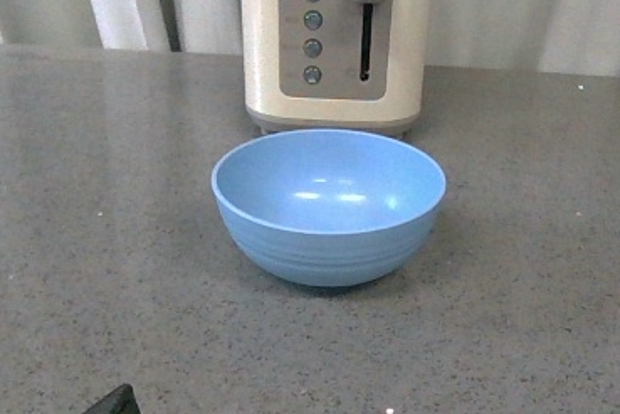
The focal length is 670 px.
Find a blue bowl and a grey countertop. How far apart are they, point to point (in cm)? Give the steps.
Blue bowl: pixel (330, 207), depth ≈ 44.1 cm
Grey countertop: pixel (17, 243), depth ≈ 41.3 cm
Offset in the image plane ≈ 19.4 cm
Depth offset = 44.1 − 41.3 = 2.8 cm
Total distance = √(offset in the image plane² + depth offset²) = √(19.4² + 2.8²) = 19.6 cm
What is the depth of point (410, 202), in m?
0.416
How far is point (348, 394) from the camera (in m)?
0.311
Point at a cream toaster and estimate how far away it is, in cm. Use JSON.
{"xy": [336, 7], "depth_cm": 49.5}
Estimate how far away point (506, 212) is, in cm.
47.4
